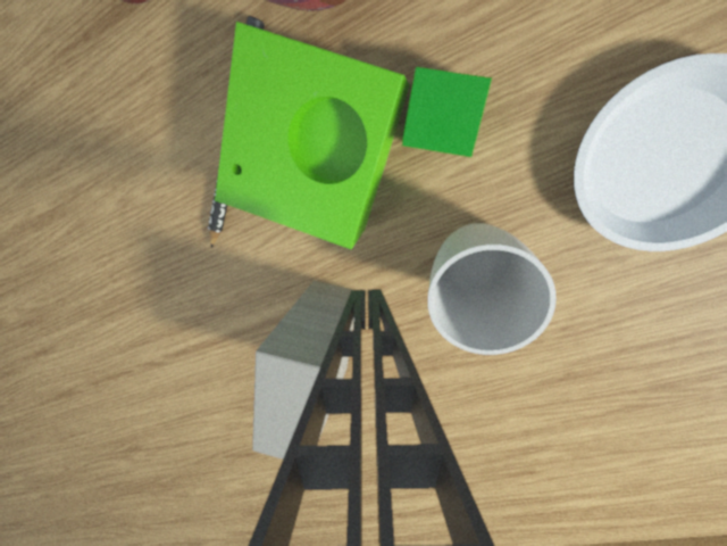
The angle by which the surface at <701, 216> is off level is 59°.
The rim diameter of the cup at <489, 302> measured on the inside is 54 mm.
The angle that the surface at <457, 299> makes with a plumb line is 8°.
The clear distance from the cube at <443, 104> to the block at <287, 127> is 4 mm.
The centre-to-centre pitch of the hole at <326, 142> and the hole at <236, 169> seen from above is 55 mm.
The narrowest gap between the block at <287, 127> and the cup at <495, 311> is 47 mm.
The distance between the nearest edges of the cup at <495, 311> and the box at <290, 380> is 55 mm.
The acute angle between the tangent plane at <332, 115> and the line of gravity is 90°.
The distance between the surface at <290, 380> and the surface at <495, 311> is 125 mm.
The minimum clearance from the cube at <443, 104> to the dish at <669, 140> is 54 mm.
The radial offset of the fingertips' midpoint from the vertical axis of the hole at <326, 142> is 68 mm.
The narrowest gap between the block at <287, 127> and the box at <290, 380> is 45 mm.
